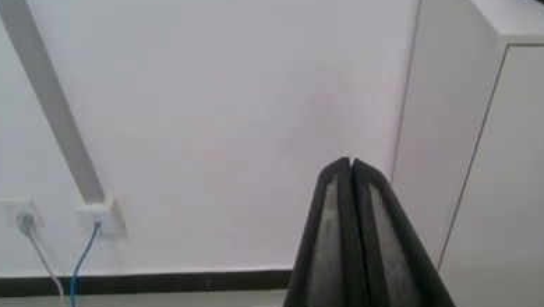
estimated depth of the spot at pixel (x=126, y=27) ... 62 cm.
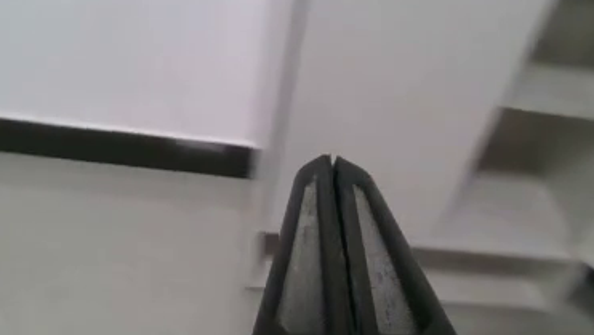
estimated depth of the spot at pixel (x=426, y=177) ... 59 cm.
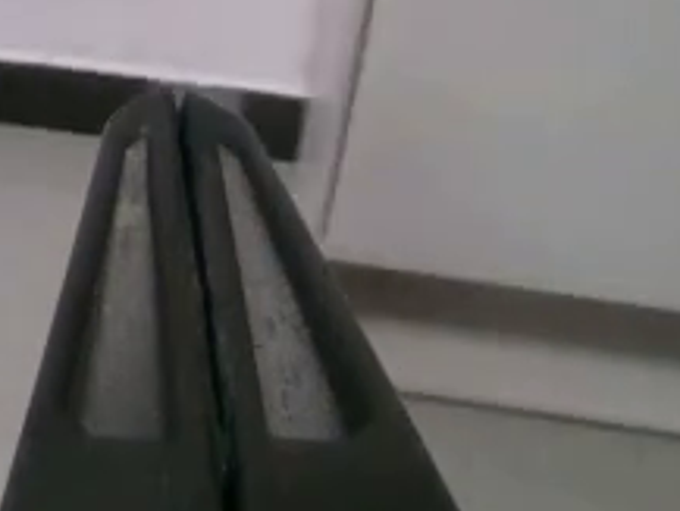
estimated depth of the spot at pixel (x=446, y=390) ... 73 cm.
